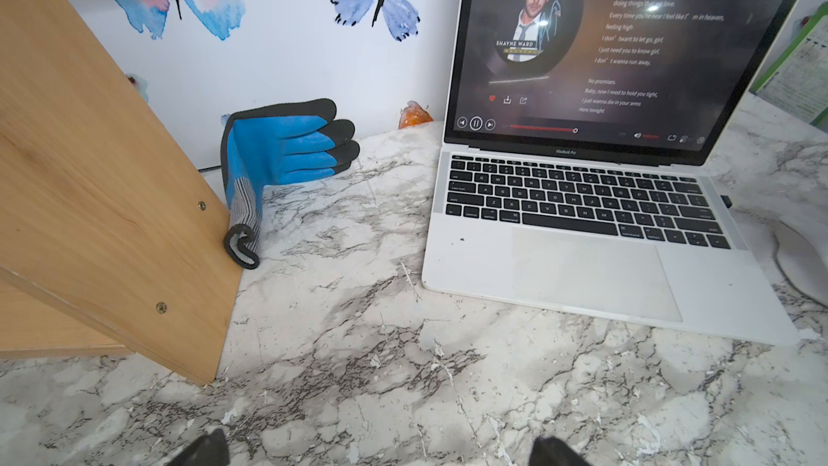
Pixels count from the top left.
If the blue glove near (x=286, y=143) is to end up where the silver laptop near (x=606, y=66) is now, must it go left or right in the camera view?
right
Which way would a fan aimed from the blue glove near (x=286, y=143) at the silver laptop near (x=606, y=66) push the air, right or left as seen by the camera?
right
